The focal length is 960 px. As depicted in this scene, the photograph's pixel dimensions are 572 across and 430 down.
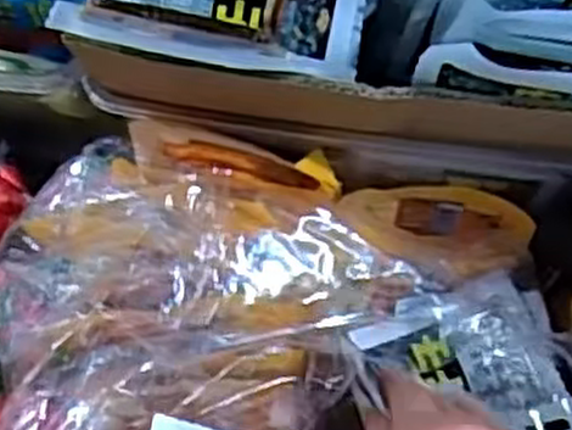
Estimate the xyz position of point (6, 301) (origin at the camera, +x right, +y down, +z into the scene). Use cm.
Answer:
(-14.2, 4.4, 48.1)

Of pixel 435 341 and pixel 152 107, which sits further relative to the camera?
pixel 435 341

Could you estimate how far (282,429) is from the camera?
0.513m

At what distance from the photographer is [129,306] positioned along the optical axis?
0.467 m

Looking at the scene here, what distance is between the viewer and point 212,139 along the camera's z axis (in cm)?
50.9

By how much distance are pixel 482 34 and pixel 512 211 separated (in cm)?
16.9

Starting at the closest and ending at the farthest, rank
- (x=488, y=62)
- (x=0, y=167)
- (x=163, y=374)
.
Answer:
(x=488, y=62) → (x=163, y=374) → (x=0, y=167)

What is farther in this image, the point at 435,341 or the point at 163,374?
the point at 435,341

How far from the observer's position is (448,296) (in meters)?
0.582

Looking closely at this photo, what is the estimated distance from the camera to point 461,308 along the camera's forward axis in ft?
1.895

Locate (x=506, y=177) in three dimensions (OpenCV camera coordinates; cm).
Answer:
(11.9, -2.0, 52.5)

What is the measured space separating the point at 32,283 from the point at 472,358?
0.844 feet

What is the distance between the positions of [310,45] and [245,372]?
6.43 inches

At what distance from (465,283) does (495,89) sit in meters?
0.190

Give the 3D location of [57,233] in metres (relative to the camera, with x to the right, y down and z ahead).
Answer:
(-0.118, 0.009, 0.489)

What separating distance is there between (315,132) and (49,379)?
0.601 feet

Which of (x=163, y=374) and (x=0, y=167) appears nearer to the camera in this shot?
(x=163, y=374)

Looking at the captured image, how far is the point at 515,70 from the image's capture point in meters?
0.403

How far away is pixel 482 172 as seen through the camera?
52.8 cm

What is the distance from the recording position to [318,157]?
513 mm

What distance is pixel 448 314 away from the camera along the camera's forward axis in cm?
57.8

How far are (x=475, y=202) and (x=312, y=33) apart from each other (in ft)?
0.542

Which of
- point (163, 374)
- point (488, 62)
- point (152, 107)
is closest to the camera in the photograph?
point (488, 62)
